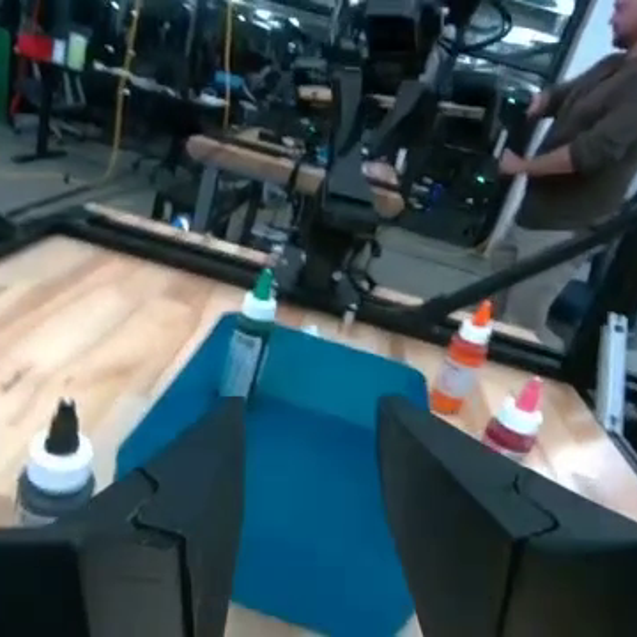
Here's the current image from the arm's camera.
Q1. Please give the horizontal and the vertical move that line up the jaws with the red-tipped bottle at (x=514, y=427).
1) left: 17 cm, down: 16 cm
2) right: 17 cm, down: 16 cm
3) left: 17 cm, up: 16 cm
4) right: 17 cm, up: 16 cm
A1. 2)

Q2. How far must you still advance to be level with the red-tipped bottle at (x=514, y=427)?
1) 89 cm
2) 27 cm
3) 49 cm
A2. 2)

